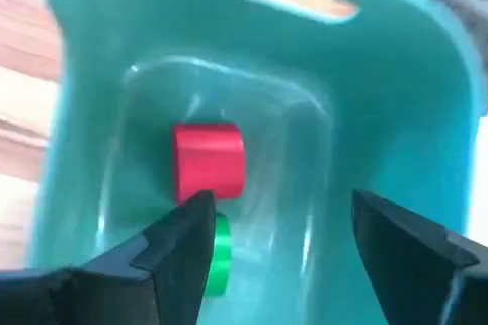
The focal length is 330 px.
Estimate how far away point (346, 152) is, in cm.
17.9
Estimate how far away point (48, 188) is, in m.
0.10
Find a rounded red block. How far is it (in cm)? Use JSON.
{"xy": [208, 142], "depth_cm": 13.8}
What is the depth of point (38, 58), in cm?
14.3
